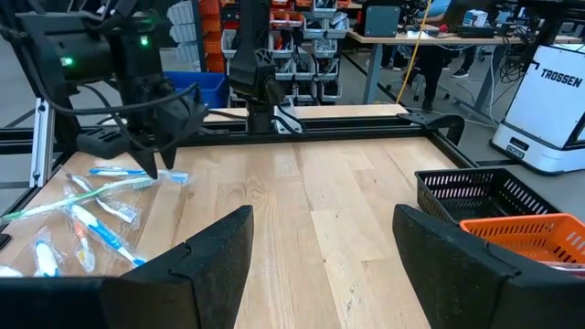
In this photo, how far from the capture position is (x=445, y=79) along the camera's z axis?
346.0 cm

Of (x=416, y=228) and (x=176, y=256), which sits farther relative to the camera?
(x=416, y=228)

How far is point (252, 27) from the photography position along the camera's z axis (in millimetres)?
492

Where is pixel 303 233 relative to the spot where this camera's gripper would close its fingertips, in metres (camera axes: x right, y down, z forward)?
(0.004, 0.076, 0.300)

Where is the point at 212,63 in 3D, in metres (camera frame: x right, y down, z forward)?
(-0.689, -0.866, 2.497)

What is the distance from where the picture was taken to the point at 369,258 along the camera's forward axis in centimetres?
37.7

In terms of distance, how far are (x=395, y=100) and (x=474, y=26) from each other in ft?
2.979

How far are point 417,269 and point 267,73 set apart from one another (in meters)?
0.489

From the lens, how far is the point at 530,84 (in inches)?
80.65

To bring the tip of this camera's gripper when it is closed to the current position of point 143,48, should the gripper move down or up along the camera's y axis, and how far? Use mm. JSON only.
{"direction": "up", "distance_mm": 152}

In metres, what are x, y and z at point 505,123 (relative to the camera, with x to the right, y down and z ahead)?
(1.634, -0.323, 2.261)

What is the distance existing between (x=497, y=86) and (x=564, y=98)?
859mm

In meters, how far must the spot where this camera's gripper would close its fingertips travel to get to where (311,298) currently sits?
0.256

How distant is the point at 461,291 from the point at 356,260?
0.320 meters

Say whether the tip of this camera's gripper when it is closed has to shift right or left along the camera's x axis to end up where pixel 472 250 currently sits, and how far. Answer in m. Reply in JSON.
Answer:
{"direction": "right", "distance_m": 0.031}

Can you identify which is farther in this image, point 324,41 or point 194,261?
point 324,41

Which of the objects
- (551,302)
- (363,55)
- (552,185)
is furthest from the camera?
(363,55)

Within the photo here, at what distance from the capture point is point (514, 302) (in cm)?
5.5

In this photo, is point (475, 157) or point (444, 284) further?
point (475, 157)

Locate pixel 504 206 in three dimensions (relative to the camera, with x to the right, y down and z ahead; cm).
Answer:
(32.5, 6.3, 45.1)

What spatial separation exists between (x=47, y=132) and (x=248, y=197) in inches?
14.44

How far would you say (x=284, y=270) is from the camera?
1.174 feet

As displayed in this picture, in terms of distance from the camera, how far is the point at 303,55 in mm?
2129

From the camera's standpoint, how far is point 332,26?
78.78 inches

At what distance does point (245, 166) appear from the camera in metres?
0.539

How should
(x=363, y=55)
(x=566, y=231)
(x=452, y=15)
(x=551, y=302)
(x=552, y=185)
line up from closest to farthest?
(x=551, y=302), (x=566, y=231), (x=552, y=185), (x=452, y=15), (x=363, y=55)

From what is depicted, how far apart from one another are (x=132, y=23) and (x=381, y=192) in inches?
16.29
